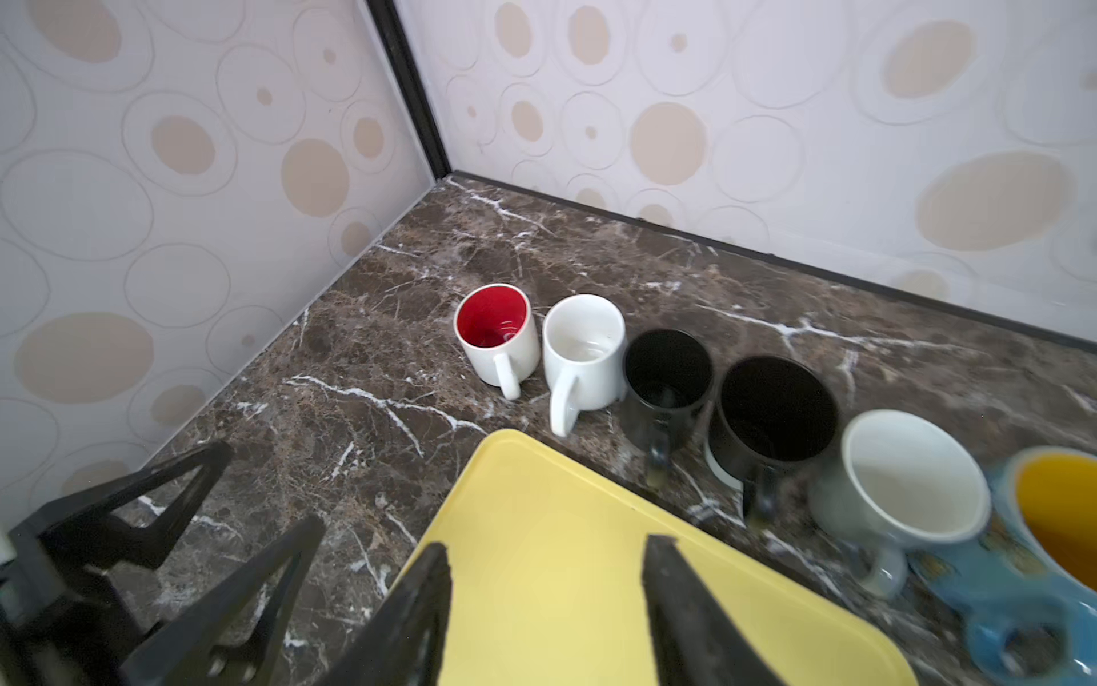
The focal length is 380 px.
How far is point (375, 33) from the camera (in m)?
0.587
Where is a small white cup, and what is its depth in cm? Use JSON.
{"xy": [897, 498], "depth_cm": 28.3}
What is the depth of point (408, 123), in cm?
68.9
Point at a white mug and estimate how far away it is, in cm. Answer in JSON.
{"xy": [584, 322], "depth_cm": 40.7}
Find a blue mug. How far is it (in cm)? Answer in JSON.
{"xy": [996, 567], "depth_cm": 24.3}
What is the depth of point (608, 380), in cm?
38.0
